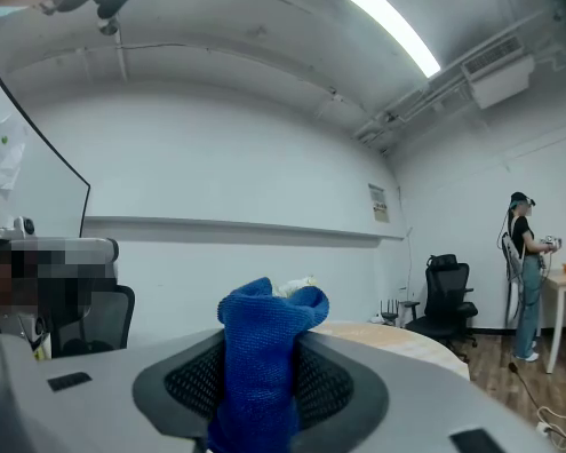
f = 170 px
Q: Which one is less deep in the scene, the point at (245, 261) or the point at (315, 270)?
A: The point at (245, 261)
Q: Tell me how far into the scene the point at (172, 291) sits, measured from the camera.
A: 3 ft
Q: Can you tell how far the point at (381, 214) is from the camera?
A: 8 ft
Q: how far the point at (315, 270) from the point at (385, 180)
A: 7 ft
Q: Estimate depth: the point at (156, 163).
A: 4 ft
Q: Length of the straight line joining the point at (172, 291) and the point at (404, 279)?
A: 10 ft
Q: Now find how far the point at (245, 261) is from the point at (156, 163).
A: 4 ft
